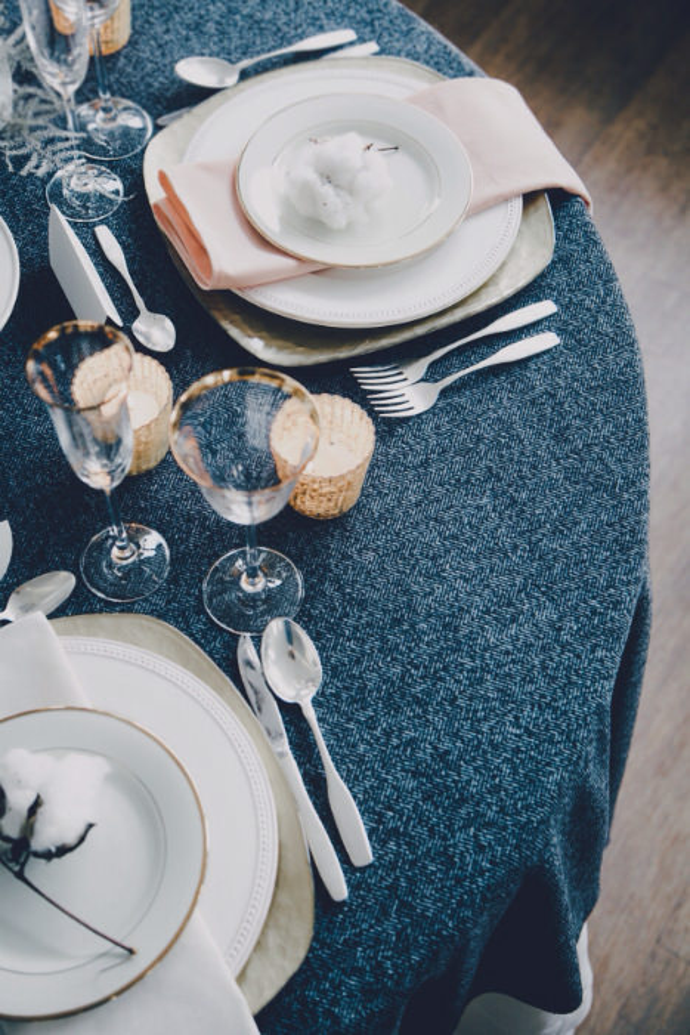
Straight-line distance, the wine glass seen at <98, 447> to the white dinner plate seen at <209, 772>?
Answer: 21.5 cm
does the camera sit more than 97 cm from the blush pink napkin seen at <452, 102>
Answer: yes
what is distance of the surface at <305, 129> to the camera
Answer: 119.4 cm
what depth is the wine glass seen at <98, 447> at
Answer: 93.8 cm
